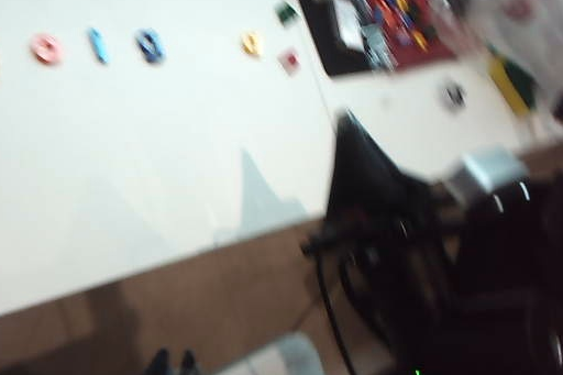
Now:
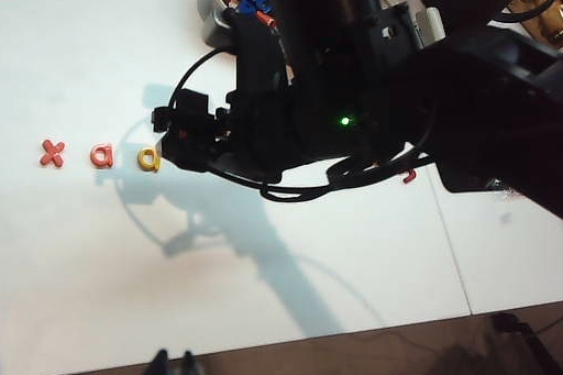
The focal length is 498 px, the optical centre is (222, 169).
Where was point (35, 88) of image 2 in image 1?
out of view
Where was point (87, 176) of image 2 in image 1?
out of view
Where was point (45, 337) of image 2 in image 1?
out of view
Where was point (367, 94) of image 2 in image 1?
moved
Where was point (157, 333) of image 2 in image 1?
[19, 276]
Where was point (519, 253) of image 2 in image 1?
[400, 138]
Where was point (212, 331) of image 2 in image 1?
[89, 263]
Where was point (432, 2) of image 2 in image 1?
out of view
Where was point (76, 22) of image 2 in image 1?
out of view
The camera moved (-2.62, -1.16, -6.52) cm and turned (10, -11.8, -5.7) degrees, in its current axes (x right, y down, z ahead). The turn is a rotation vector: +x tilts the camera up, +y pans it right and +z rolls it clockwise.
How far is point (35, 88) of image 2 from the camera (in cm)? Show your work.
Match in image 1: out of view, so can't triangulate
Estimated depth ≈ 48.9 cm
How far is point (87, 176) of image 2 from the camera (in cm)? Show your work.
Match in image 1: out of view, so can't triangulate
Estimated depth ≈ 47.6 cm
